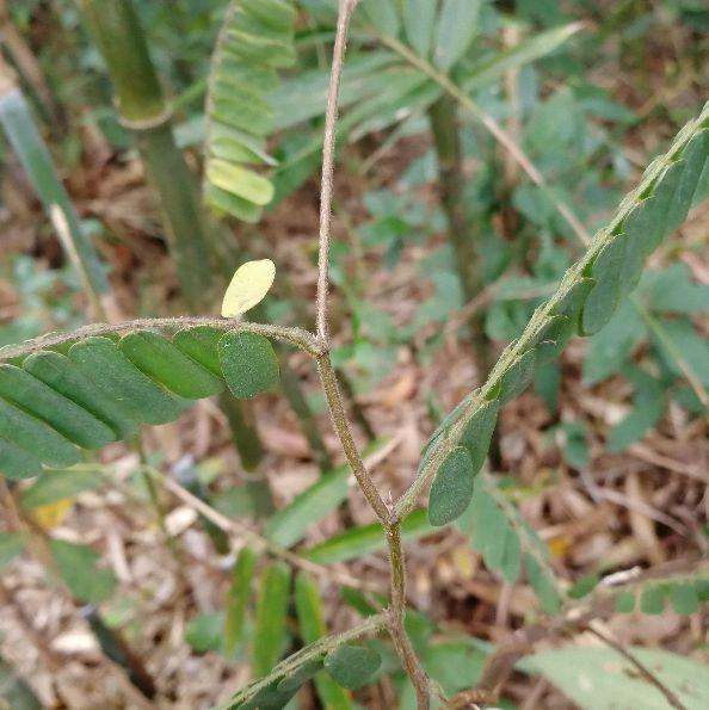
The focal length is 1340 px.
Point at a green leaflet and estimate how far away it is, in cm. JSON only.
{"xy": [312, 635], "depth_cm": 57.9}
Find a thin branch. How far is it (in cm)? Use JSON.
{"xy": [253, 536], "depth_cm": 59.4}
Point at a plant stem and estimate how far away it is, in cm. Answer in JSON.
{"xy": [349, 438], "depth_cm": 36.4}
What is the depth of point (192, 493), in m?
0.604
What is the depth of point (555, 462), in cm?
85.8
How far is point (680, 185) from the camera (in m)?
0.396
